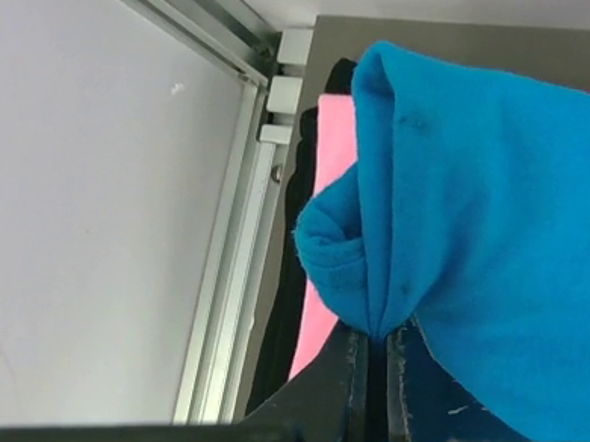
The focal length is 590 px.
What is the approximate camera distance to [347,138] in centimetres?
24.1

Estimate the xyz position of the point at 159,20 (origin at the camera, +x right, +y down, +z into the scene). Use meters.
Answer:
(-0.068, -0.102, 0.318)

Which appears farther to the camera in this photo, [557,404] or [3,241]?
[3,241]

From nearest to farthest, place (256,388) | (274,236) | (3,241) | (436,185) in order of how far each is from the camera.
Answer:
(436,185)
(3,241)
(256,388)
(274,236)

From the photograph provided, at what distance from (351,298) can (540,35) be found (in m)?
0.214

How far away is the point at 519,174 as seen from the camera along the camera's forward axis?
0.153m

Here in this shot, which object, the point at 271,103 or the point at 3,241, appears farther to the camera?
the point at 271,103

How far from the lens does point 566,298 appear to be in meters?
0.160

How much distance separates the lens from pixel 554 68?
0.270m

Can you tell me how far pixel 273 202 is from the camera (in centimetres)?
35.2

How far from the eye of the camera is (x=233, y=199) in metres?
0.368

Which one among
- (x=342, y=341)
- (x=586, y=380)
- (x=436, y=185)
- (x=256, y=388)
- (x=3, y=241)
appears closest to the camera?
(x=342, y=341)

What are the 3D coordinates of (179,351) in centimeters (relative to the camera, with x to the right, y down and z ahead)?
(-7.0, 8.0, 37.1)

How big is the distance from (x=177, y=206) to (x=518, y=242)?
23.5cm

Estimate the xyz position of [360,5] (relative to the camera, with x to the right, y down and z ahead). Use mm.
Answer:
(35, -113, 312)

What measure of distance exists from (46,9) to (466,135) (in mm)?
201

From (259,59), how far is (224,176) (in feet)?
0.243

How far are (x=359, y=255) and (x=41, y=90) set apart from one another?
0.655 feet

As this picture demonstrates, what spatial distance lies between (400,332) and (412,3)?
22.0 cm

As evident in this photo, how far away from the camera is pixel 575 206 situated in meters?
0.158

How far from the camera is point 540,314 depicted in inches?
6.28

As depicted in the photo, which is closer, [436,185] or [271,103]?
[436,185]

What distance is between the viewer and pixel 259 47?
1.216ft
